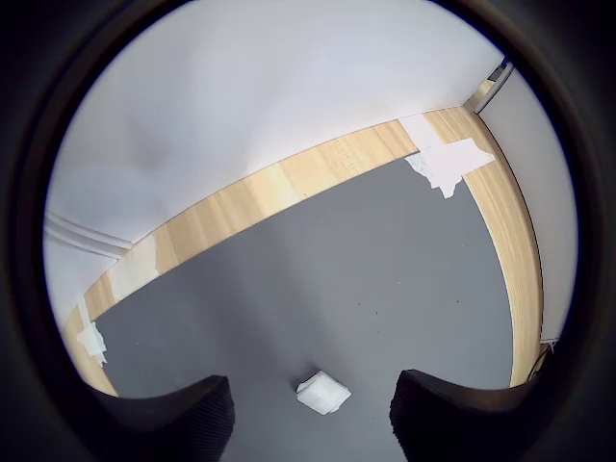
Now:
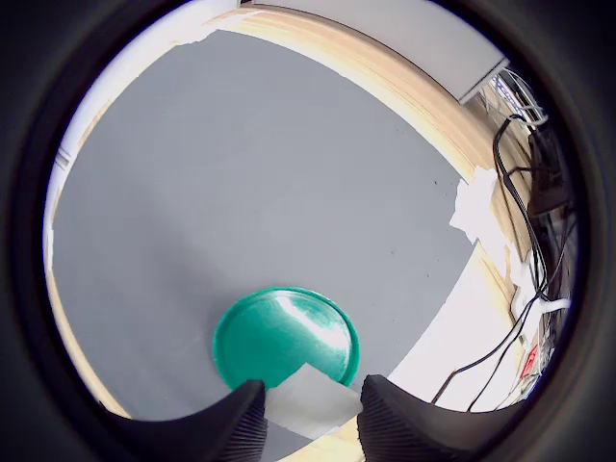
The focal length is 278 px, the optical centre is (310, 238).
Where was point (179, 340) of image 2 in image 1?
out of view
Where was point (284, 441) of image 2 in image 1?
out of view
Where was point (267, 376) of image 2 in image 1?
out of view
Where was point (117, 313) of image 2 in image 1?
out of view
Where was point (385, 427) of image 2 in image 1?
on the gripper
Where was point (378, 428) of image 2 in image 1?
on the gripper
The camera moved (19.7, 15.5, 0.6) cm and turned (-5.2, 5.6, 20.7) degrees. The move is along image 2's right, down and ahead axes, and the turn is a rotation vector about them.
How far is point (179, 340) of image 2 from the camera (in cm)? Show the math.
Match in image 1: out of view, so can't triangulate
Depth ~ 14.0 cm
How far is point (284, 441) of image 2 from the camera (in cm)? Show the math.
Match in image 1: out of view, so can't triangulate
Depth ~ 13.4 cm
